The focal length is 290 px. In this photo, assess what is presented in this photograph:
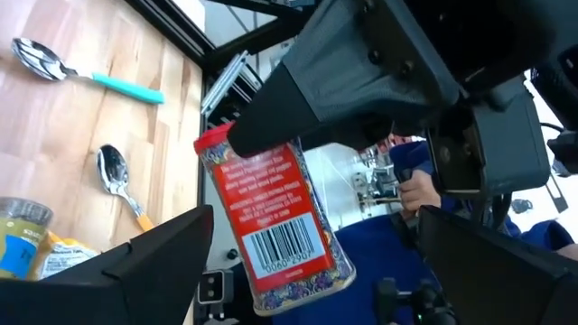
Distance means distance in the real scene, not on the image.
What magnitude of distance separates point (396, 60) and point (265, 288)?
0.099 m

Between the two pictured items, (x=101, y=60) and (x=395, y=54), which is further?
(x=101, y=60)

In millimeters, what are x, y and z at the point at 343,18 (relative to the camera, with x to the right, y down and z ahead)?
(18, -51, 102)

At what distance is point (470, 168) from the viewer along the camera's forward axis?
145 millimetres

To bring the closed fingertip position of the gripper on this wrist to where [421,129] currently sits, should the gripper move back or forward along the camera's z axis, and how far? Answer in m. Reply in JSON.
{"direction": "forward", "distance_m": 0.049}

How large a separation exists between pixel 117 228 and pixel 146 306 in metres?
0.337

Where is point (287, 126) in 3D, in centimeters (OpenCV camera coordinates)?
(-0.1, -1.4, 10.8)

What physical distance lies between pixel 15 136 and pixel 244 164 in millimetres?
295

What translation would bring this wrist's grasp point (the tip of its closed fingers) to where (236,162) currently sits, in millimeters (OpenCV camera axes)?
(-33, -20, 10)

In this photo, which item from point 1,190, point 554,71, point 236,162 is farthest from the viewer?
point 1,190

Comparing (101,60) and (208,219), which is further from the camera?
(101,60)

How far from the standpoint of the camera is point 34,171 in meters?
0.286

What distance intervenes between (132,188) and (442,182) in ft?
1.201

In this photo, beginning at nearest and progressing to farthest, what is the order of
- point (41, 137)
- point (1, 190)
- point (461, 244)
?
point (461, 244)
point (1, 190)
point (41, 137)

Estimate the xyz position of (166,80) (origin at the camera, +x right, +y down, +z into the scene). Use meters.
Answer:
(-0.213, -0.144, 0.497)

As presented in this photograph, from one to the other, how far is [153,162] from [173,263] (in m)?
0.390

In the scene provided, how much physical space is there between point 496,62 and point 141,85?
1.534 ft

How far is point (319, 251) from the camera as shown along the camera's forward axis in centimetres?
11.8

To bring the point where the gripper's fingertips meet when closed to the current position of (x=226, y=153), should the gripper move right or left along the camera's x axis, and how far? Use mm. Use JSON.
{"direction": "left", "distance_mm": 37}

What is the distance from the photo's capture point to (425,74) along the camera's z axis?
3.53 inches

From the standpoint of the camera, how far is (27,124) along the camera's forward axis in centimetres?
29.1

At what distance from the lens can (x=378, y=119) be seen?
0.190 metres

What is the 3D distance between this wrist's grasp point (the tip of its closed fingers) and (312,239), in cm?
1.4

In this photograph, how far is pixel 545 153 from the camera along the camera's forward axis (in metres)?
0.130

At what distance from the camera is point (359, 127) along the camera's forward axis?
189mm

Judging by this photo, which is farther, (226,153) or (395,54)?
(226,153)

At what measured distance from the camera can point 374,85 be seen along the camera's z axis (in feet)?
0.326
